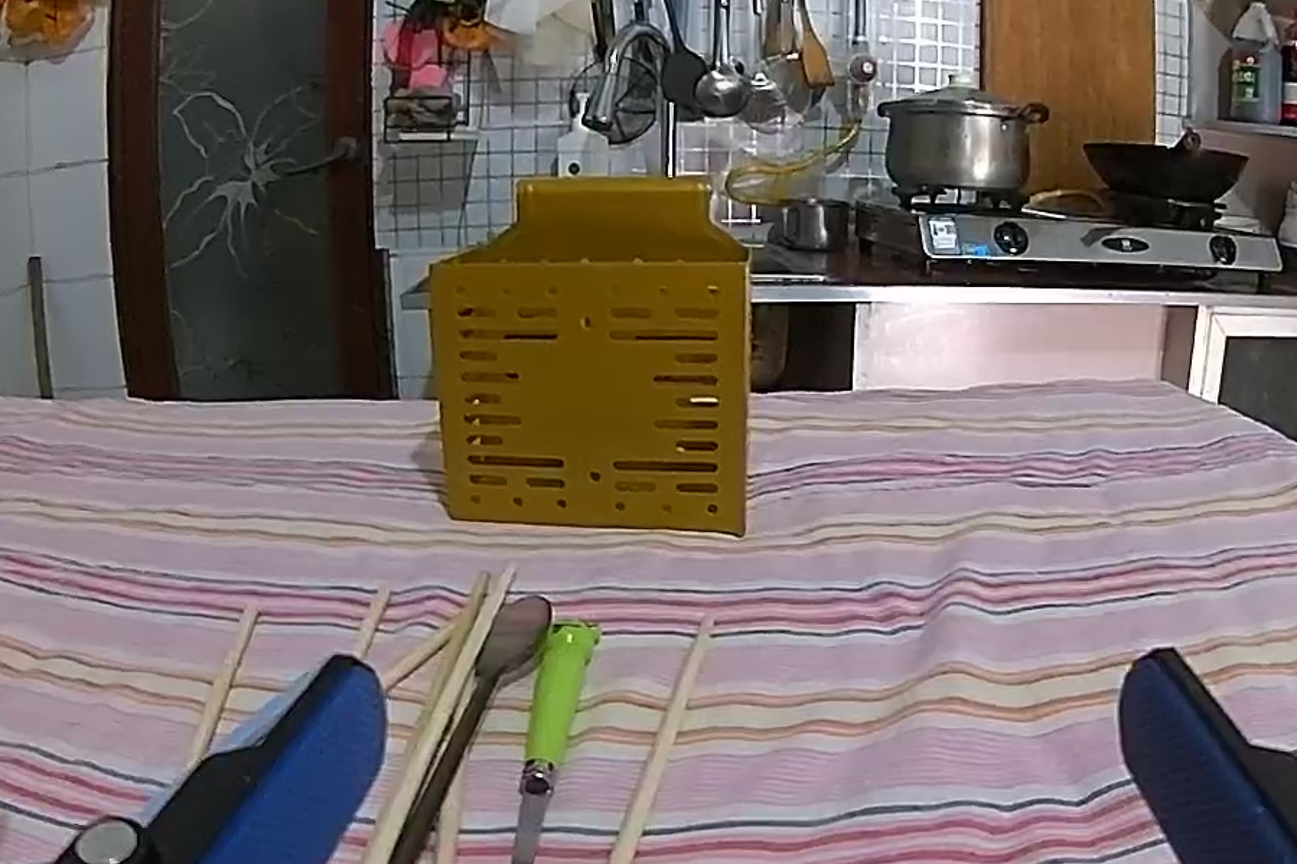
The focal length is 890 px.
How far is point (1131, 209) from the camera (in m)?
1.489
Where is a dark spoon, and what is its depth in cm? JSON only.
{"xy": [509, 638], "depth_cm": 30.9}
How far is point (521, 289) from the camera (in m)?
0.402
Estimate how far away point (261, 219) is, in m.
1.605
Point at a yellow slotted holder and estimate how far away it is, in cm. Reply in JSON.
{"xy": [595, 388], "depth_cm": 41.5}
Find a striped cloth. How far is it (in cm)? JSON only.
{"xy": [963, 605], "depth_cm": 34.5}
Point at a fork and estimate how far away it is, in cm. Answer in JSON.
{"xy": [530, 835], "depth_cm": 22.3}
